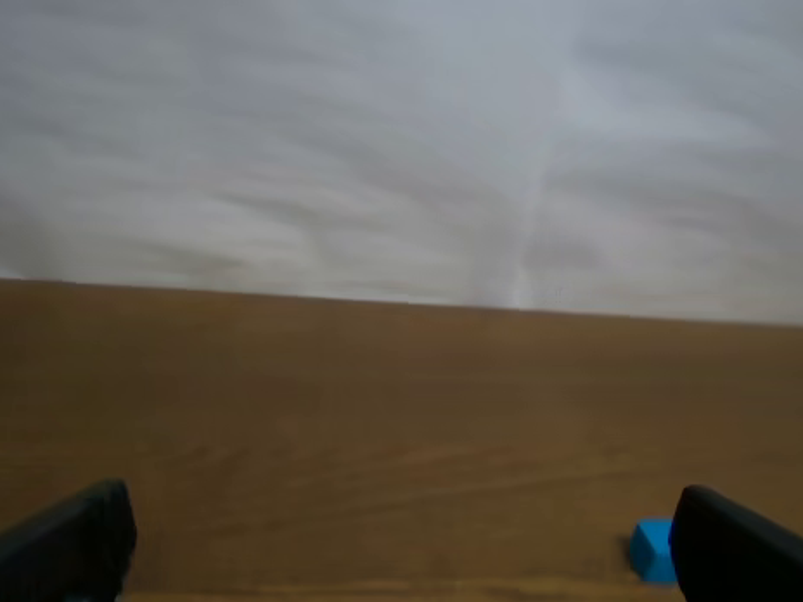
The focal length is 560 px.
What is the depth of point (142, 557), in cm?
32.3
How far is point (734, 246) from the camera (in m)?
0.705
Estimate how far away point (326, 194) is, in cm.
61.3
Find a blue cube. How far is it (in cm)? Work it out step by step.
Location: (651, 550)
Opposite edges: (652, 519), (652, 583)
Span in the image = 583 - 519 = 64 px
Actual span ~ 3.8 cm
Depth = focal length * actual span / span in the image = 560 * 3.8 / 64 = 33.2 cm
